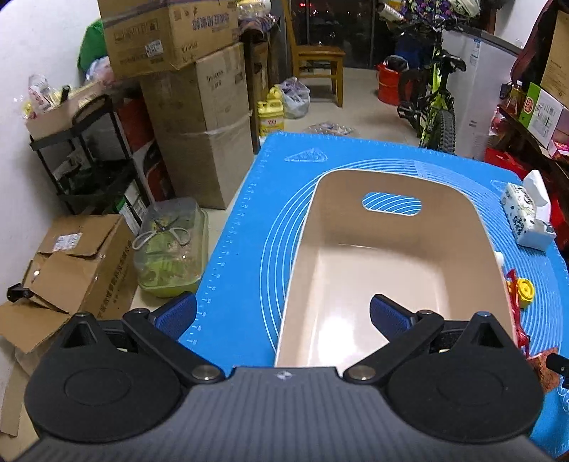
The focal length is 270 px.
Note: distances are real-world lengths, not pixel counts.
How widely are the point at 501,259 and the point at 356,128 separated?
58.58 inches

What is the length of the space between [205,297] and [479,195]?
558mm

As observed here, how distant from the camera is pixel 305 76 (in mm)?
1707

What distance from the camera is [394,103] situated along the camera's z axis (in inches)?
74.54

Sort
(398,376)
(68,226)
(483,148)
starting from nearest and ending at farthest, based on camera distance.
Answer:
(398,376)
(68,226)
(483,148)

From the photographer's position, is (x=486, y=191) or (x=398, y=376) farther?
(x=486, y=191)

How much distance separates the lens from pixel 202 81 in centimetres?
71.8

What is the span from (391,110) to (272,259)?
1.982 m

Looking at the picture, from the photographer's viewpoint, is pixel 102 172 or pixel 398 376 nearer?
pixel 398 376

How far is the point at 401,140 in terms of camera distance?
1502 millimetres

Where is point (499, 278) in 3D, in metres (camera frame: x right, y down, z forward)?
(0.210, 0.046, 0.196)

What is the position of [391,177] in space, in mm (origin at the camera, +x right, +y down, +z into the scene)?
(129, -66, 303)

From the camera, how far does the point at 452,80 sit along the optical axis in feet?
3.924

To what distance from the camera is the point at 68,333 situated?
0.065m

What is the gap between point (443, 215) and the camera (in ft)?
1.007

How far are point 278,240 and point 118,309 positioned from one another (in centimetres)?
68.5

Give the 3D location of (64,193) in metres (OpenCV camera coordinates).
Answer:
(-0.861, -0.148, 0.763)

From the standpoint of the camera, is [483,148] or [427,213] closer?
[427,213]

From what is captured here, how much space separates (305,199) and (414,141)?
140.3cm

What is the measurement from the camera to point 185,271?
0.784m

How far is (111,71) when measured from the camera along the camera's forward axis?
68.1 centimetres

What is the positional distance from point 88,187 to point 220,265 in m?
0.786

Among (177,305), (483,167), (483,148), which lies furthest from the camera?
(483,148)
